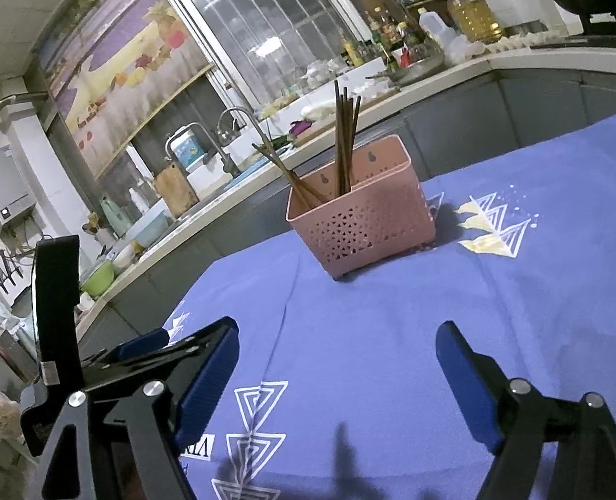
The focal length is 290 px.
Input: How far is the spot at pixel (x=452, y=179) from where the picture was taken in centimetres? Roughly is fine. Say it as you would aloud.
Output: forty-three centimetres
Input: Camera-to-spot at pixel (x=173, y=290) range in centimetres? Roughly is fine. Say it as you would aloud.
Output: one hundred twelve centimetres
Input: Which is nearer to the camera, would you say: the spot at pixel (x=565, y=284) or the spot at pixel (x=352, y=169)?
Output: the spot at pixel (x=565, y=284)
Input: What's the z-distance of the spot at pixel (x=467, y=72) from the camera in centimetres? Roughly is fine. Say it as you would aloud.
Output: sixty-nine centimetres
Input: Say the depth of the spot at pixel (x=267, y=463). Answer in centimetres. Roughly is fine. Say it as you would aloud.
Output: twenty-three centimetres
